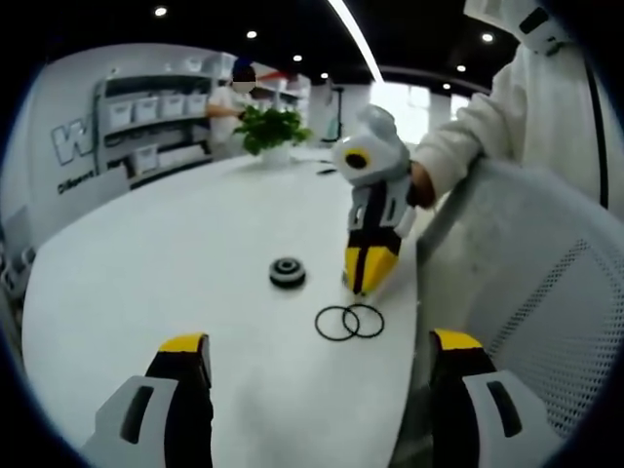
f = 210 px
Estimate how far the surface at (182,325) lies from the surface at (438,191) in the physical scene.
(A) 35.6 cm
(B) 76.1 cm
A
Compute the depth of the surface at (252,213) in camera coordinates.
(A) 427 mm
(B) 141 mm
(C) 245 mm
A
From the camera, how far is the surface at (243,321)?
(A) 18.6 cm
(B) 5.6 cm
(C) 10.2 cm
A
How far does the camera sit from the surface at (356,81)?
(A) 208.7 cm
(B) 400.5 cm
B
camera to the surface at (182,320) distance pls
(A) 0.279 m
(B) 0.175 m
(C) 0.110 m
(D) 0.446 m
B
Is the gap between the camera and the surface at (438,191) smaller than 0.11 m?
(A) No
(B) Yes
A
